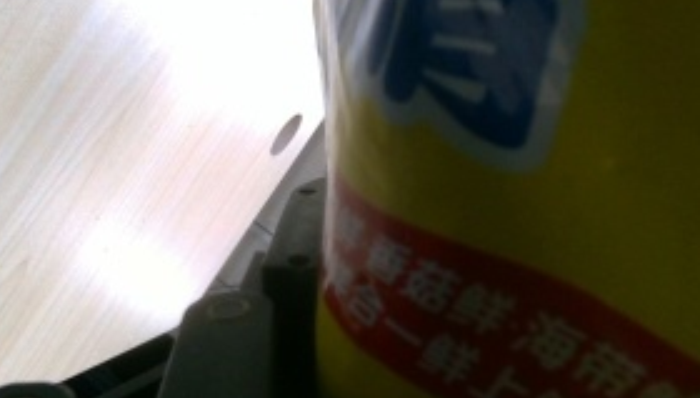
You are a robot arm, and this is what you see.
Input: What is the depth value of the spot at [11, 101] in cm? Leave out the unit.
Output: 21.7
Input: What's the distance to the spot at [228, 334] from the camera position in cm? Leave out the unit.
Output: 7.6
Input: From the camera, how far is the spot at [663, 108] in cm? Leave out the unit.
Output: 4.6
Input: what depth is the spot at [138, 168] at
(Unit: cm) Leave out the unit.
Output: 33.8
